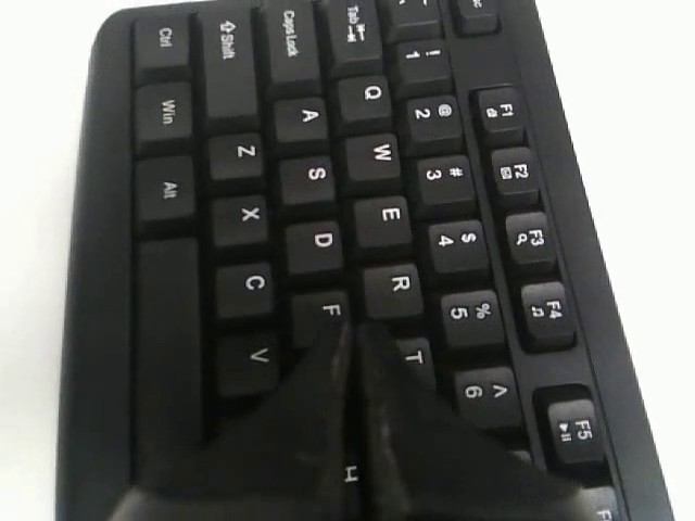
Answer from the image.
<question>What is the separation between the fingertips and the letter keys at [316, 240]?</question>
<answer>approximately 4.0 cm</answer>
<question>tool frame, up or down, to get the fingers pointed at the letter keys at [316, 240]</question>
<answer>up</answer>
